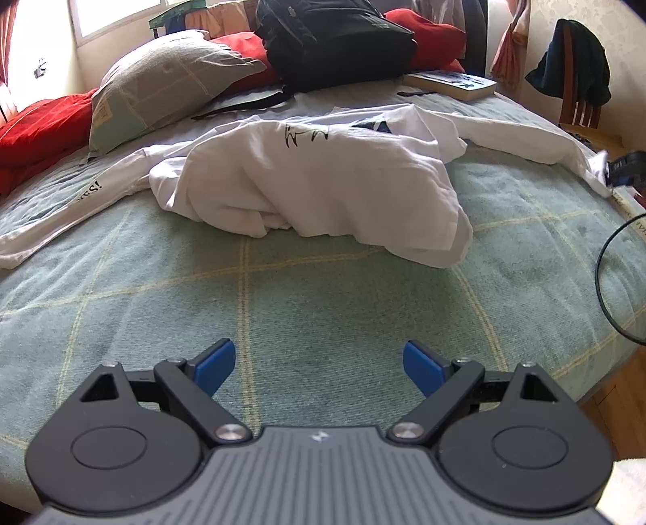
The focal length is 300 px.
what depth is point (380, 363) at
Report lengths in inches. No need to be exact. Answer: That's 7 in.
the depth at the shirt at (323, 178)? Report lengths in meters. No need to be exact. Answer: 0.23 m from the camera.
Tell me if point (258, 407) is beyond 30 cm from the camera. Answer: No
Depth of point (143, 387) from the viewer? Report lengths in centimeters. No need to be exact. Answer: It's 8 cm away.
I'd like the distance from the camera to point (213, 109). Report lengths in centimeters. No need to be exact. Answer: Around 54 cm.
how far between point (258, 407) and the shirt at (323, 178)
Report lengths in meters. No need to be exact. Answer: Close to 0.17 m.
